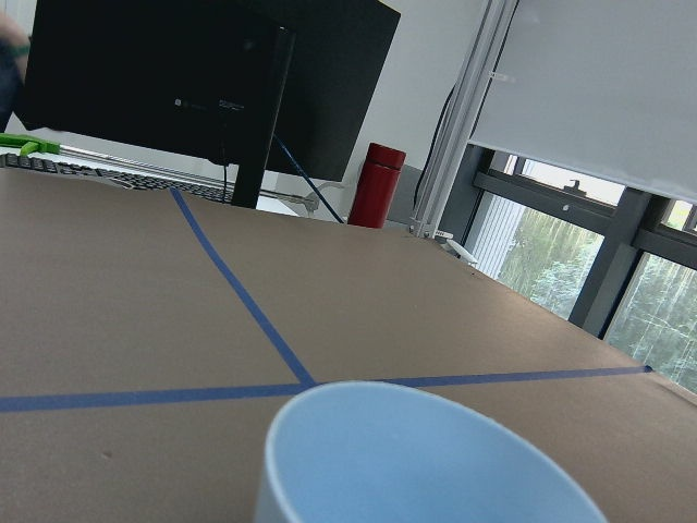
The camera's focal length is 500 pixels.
depth from camera for the point at (647, 288)
[1] 191.3 cm
[2] 364.5 cm
-> [1] 191.3 cm
Estimate depth: the point at (48, 300).
[1] 17.3 cm
[2] 29.9 cm
-> [2] 29.9 cm
farther from camera: the point at (396, 156) or the point at (646, 238)?
[1] the point at (646, 238)
[2] the point at (396, 156)
-> [1] the point at (646, 238)
Can you tell how far the point at (570, 219) is from the camera?
[1] 43.5 cm
[2] 214.2 cm
[3] 125.9 cm
[4] 74.0 cm
-> [2] 214.2 cm
From this vantage point, how far off is the point at (183, 224)?
[1] 88.2 cm
[2] 151.7 cm
[3] 29.7 cm
[4] 51.2 cm
-> [4] 51.2 cm
Guess how far the point at (33, 467) is from the lens.
[1] 27.8 cm
[2] 41.6 cm
[3] 18.6 cm
-> [3] 18.6 cm
